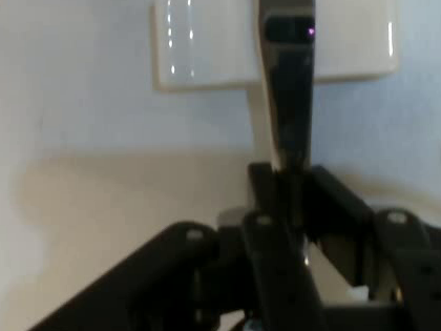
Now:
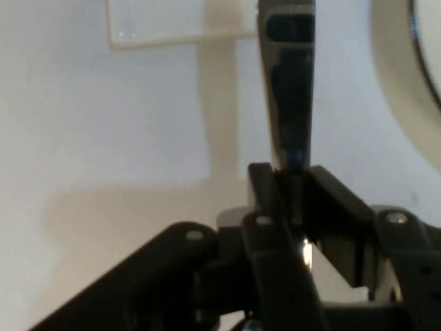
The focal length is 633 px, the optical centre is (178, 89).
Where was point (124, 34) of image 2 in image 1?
[177, 70]
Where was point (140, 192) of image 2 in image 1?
hidden
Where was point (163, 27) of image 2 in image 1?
[232, 64]
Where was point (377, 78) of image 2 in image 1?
out of view
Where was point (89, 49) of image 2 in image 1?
[126, 90]
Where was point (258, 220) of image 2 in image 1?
on the gripper
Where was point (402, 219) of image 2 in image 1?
on the gripper
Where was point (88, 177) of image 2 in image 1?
hidden
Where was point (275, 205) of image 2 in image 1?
on the gripper
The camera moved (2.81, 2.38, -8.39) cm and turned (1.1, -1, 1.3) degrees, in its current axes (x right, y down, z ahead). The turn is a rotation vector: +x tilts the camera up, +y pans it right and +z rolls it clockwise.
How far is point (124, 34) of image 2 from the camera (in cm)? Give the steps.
Match in image 1: (177, 70)
Lens distortion: small
Corrected for the turn = (177, 70) rotated by (-1.1, 1, -1.3) degrees = (188, 82)
Shift in x = 188 − 124 = 64 px
Pixels from centre = 188 − 178 = 10 px
Depth = (focal length × move right − pixels from centre × move ahead) / shift = (633 × 2.81 − 10 × (-8.39)) / 64 = (1778.73 − (-83.9)) / 64 = 1862.63 / 64 = 29.1 cm
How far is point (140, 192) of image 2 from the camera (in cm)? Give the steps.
Match in image 1: hidden, so can't triangulate
Depth ≈ 29.4 cm
